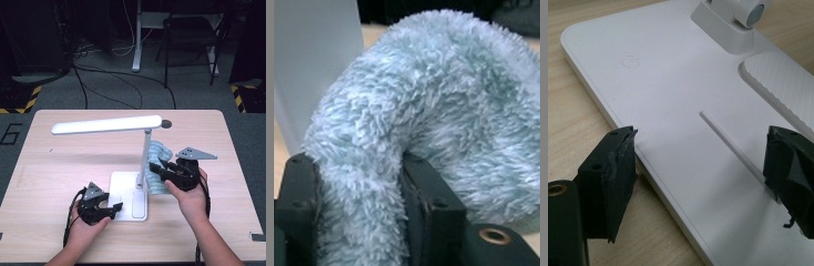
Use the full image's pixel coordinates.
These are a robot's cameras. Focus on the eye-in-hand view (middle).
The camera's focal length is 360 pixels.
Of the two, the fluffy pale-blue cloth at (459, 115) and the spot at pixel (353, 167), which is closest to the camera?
the spot at pixel (353, 167)
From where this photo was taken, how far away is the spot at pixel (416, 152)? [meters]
roughly 0.110 meters
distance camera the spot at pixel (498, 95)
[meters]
roughly 0.118 meters
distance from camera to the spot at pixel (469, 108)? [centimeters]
roughly 11.2 centimeters
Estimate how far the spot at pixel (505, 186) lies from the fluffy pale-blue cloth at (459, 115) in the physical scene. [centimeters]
roughly 2.4 centimeters
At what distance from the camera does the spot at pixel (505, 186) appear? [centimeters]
roughly 10.8 centimeters
